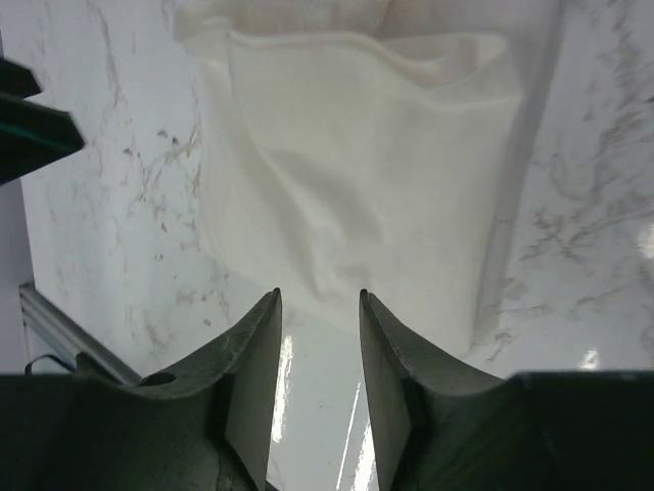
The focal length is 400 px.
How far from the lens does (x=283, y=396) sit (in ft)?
1.154

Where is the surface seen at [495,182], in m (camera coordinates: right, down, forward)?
(0.091, -0.034, 0.214)

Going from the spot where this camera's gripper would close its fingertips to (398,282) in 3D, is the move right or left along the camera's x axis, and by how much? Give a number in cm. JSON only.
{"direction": "right", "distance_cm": 4.7}

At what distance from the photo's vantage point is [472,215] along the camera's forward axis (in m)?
0.224

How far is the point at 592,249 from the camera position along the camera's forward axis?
19.5 cm

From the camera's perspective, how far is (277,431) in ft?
1.207

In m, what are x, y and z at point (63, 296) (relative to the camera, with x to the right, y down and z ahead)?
(-0.387, 0.073, 0.586)

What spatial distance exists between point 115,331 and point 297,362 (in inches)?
12.11

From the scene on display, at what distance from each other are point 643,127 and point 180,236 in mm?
355

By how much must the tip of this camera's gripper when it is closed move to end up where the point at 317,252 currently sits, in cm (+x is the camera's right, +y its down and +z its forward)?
(-0.3, -1.7, 11.9)

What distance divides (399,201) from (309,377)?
0.570ft

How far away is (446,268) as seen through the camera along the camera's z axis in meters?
0.238

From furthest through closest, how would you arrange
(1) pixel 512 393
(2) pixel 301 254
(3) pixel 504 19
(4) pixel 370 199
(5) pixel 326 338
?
(5) pixel 326 338 > (2) pixel 301 254 > (4) pixel 370 199 > (3) pixel 504 19 > (1) pixel 512 393

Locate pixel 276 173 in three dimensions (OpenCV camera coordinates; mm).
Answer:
(-33, -49, 268)

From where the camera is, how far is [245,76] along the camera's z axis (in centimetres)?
24.1

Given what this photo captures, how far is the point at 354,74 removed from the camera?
8.72 inches

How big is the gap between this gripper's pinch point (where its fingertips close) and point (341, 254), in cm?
10.9

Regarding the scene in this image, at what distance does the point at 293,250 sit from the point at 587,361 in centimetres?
18.6

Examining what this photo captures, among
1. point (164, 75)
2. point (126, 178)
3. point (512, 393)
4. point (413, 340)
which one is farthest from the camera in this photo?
point (126, 178)

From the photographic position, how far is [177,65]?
336 millimetres

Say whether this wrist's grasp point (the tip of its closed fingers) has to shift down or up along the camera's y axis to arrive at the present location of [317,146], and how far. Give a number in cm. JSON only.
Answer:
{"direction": "up", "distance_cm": 8.1}

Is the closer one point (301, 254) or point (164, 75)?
point (301, 254)

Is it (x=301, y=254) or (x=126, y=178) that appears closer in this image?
(x=301, y=254)

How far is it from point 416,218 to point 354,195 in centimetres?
4.0

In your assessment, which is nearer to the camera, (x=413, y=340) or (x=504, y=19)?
(x=413, y=340)

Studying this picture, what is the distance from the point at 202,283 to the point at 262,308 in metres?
0.276

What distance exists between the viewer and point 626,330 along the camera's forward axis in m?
0.194
